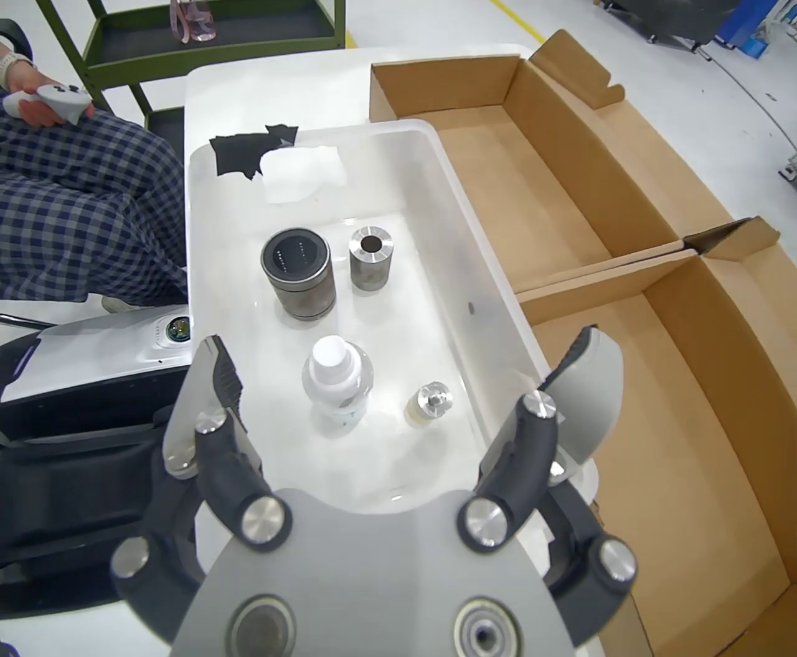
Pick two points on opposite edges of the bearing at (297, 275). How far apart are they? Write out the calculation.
Actual size ≈ 4.6 cm
Endpoints: (273, 288), (331, 259)
Apparent size = √((331 − 273)² + (288 − 259)²) = 65 px
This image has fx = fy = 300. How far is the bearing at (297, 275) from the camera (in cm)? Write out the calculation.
Distance = focal length × actual size / apparent size = 300 × 4.6 / 65 = 21.2 cm
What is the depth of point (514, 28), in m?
1.98
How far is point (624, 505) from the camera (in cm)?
22.5
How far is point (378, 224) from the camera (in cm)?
32.1
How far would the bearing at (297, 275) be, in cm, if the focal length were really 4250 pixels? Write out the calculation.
Distance = focal length × actual size / apparent size = 4250 × 4.6 / 65 = 300.8 cm
